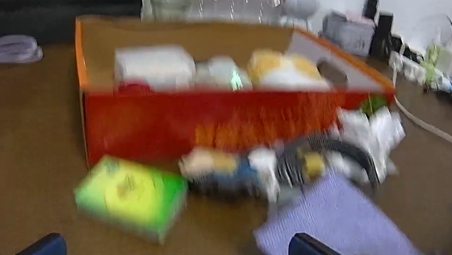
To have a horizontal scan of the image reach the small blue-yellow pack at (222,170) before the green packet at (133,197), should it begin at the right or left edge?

right

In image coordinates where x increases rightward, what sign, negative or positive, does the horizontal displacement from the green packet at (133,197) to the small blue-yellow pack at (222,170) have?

positive

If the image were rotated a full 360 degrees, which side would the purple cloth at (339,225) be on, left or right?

right

